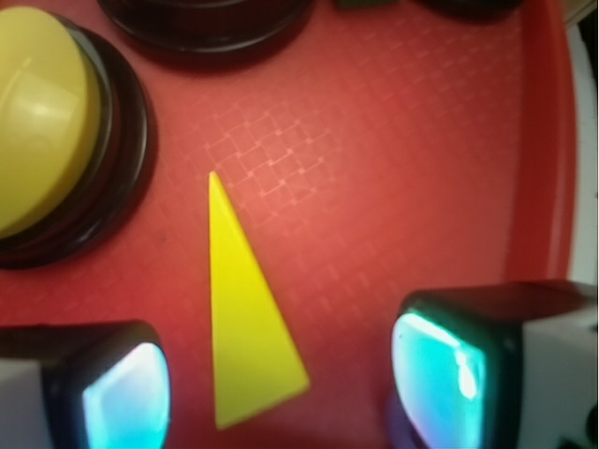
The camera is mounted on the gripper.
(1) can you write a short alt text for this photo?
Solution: a yellow wedge lies on a textured red tray, with a yellow button off to the left.
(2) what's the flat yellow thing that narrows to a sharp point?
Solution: a yellow wedge
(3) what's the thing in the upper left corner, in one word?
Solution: button
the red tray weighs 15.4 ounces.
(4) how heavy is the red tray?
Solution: the red tray weighs 15.4 ounces.
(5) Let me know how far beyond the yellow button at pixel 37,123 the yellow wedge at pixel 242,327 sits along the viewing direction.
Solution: 2.4 cm
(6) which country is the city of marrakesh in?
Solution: morocco
